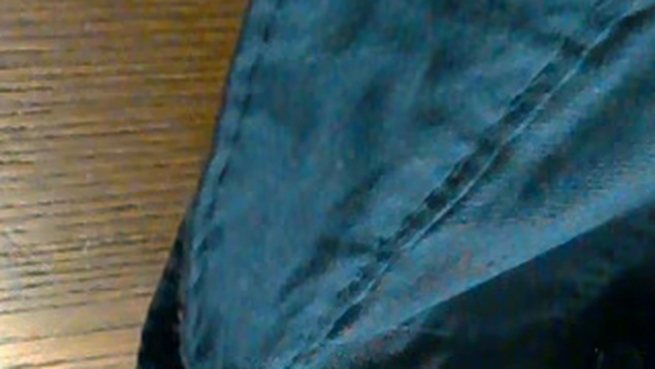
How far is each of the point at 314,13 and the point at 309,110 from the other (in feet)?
0.04

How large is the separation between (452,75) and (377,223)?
0.081 ft

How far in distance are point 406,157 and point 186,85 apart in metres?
0.04

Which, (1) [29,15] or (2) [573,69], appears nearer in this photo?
(1) [29,15]

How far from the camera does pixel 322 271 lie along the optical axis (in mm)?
106

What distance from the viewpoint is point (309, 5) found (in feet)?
0.28

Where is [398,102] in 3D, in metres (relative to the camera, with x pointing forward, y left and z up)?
(0.097, -0.010, 0.011)

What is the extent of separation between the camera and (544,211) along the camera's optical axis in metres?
0.12

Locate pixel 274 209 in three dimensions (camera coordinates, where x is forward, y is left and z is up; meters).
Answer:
(0.098, 0.008, -0.004)

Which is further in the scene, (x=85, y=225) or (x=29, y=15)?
(x=85, y=225)

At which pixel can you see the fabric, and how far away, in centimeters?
(522,172), 10.8 centimeters

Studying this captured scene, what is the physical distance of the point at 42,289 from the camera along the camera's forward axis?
0.10 m

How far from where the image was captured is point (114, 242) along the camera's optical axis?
0.324 ft

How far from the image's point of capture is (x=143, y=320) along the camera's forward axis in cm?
11.1

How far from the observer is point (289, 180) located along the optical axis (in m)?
0.10

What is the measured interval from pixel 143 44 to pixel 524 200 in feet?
0.21

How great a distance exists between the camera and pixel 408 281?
11.4 cm
